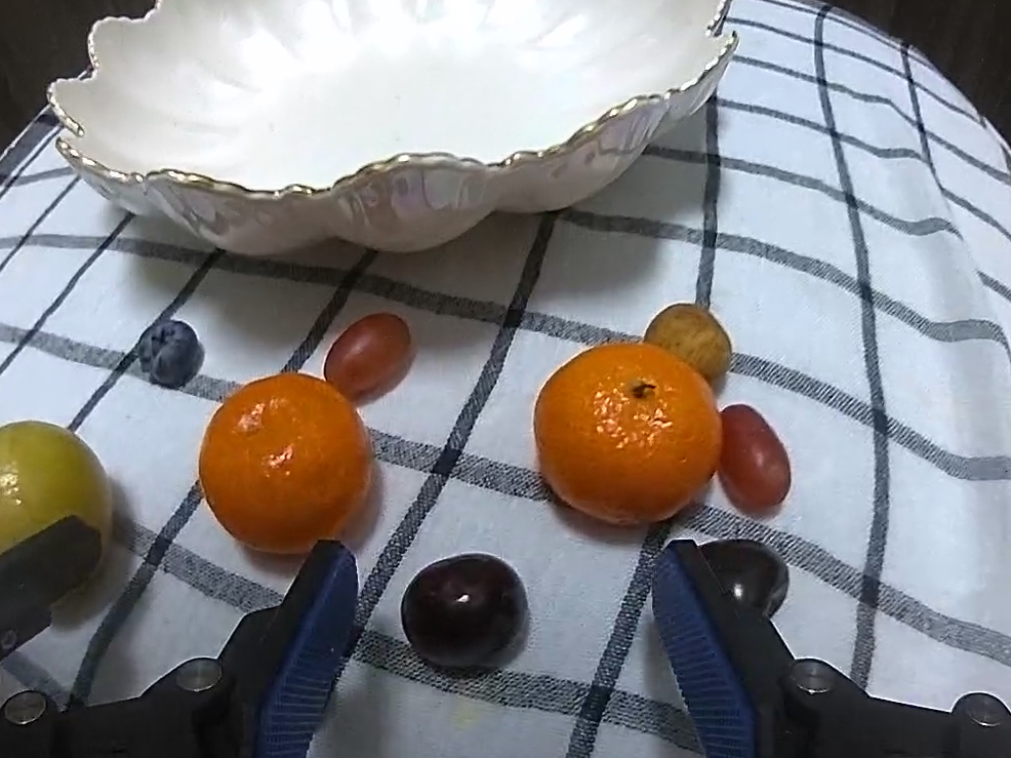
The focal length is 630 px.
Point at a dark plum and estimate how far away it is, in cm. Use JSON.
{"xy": [464, 609], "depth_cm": 12.8}
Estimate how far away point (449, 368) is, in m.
0.191
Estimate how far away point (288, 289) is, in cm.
21.3
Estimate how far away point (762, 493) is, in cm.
15.2
